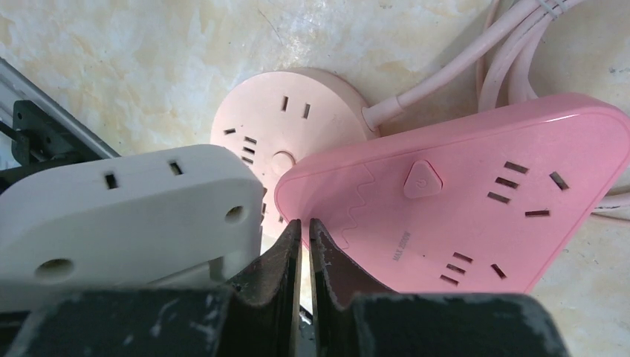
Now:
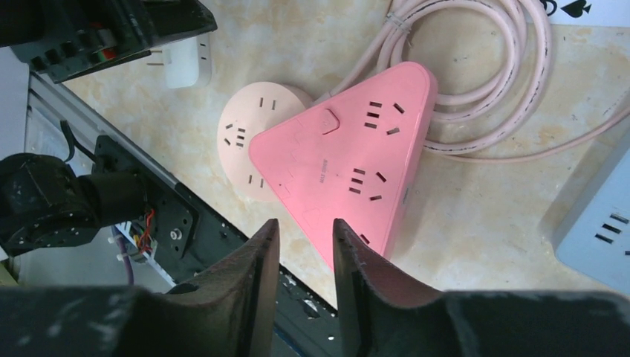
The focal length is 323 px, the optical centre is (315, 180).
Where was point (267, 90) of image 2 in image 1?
[297, 87]
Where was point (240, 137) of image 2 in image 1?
[248, 149]
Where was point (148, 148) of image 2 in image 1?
[96, 127]
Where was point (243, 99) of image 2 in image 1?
[255, 94]
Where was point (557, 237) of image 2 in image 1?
out of view
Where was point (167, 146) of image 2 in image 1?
[125, 129]
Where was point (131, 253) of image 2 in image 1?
hidden
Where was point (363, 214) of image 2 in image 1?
hidden
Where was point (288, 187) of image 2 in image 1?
hidden
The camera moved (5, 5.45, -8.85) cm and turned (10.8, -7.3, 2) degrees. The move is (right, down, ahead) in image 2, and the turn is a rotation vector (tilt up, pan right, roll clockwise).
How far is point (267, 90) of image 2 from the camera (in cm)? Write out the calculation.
In image 1: (297, 87)
Lens distortion: small
Without the rotation = (297, 87) rotated by (-10.8, 7.3, -2) degrees = (336, 150)
Shift in x = 336 - 267 = 69 px
Pixels from centre = 336 - 315 = 21 px
Depth = (focal length * move right - pixels from centre * move ahead) / shift = (323 * 5 - 21 * (-8.85)) / 69 = (1615 - (-185.85)) / 69 = 1800.85 / 69 = 26.1 cm
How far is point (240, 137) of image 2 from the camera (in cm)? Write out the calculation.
In image 1: (248, 149)
Lens distortion: small
Without the rotation = (248, 149) rotated by (-10.8, 7.3, -2) degrees = (290, 212)
Shift in y = 212 - 137 = 75 px
Pixels from centre = 212 - 180 = 32 px
Depth = (focal length * move down - pixels from centre * move ahead) / shift = (323 * 5.45 - 32 * (-8.85)) / 75 = (1760.35 - (-283.2)) / 75 = 2043.55 / 75 = 27.2 cm
